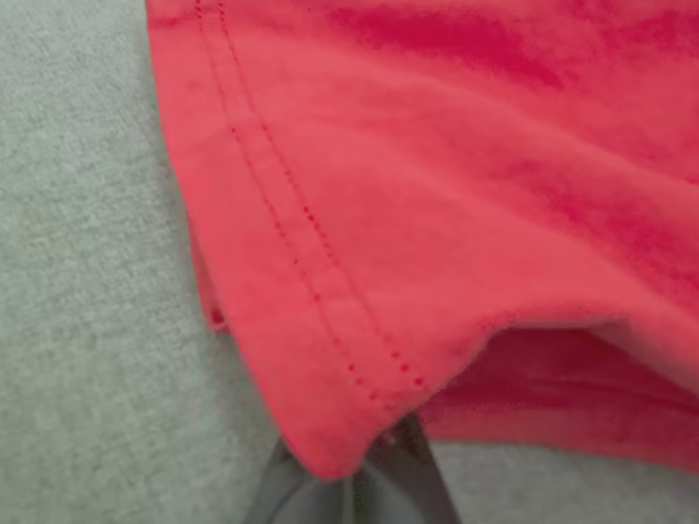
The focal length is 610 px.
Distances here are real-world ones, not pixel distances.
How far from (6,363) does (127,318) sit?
0.067ft

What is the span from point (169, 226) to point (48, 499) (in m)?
0.055

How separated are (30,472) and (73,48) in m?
0.121

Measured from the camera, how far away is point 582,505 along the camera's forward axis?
0.304 ft

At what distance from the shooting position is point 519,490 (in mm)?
92

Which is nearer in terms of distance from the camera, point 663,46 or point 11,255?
point 11,255

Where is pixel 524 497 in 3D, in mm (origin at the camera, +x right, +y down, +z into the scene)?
(27, 36, 92)

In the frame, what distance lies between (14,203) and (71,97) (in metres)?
0.038

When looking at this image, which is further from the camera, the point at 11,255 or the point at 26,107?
the point at 26,107

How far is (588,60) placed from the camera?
0.154 meters

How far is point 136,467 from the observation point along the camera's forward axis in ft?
0.296

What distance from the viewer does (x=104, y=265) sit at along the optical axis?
114mm

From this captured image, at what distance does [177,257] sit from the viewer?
11.6cm

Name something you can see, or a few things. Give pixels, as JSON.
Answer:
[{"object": "double-stitched hem", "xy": [278, 232]}]

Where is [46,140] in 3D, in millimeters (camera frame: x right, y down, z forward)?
(-68, -27, 137)

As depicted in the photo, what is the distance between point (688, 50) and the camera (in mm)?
156

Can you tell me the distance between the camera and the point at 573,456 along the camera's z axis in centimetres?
9.7
